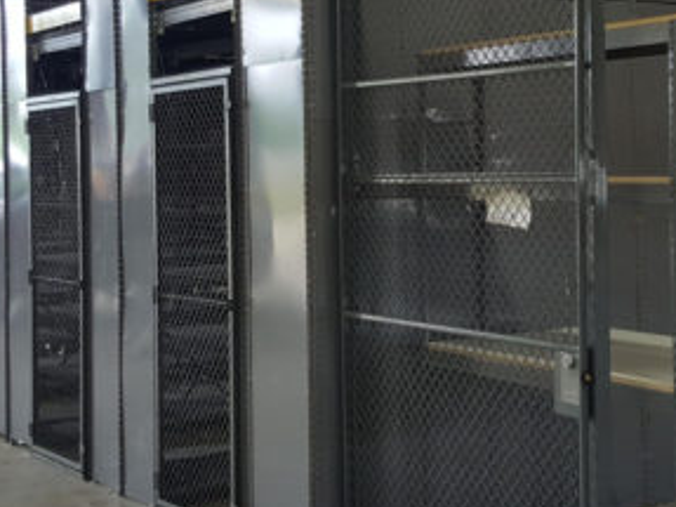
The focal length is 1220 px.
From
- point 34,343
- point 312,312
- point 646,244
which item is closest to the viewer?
point 312,312

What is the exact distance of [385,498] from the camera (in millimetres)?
5274

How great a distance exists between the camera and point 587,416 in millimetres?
4023

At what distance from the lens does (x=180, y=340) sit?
6432mm

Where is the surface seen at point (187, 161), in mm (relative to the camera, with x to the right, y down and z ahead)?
(-777, -474, 6275)

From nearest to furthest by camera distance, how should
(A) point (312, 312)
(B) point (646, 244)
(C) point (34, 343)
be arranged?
(A) point (312, 312), (B) point (646, 244), (C) point (34, 343)

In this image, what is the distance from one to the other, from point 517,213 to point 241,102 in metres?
1.57

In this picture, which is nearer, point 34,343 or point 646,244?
point 646,244

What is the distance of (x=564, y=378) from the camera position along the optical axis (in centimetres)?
410

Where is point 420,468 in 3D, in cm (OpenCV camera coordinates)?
(35, 91, 532)

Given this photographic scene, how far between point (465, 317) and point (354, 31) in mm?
1342

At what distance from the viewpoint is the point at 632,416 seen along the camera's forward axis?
6027mm

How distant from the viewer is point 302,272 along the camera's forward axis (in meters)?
5.18

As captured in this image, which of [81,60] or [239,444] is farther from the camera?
[81,60]

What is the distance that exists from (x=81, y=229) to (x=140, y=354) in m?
0.95

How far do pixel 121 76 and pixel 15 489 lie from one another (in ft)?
7.68

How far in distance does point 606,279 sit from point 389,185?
1362 mm

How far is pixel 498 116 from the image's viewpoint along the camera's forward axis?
17.8ft

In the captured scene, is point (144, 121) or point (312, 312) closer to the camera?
point (312, 312)

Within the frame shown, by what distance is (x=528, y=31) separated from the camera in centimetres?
548

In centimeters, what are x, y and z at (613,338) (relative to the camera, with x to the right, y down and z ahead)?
(117, 36, 524)

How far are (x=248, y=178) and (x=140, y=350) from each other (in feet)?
4.85

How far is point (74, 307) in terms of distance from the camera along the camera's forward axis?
26.1 ft
